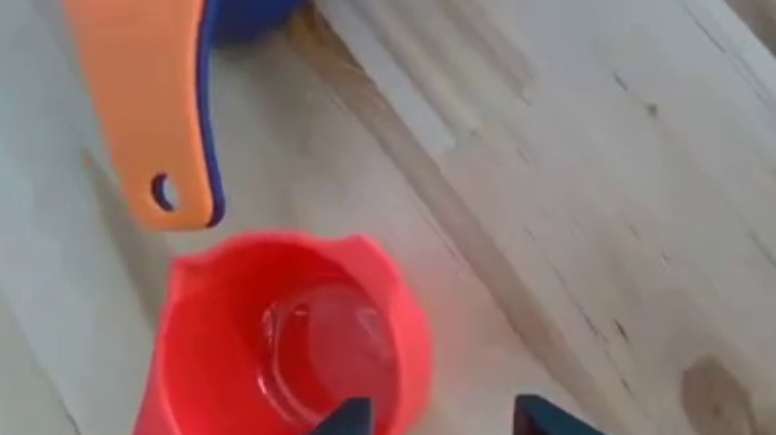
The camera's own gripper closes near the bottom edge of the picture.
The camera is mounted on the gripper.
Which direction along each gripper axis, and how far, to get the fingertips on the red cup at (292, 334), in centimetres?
4.3 left, then 2.3 down, then 9.5 forward
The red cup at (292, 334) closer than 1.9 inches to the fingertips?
No.
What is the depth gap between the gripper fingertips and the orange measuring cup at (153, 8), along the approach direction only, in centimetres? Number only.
8.4
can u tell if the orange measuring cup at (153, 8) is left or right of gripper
left
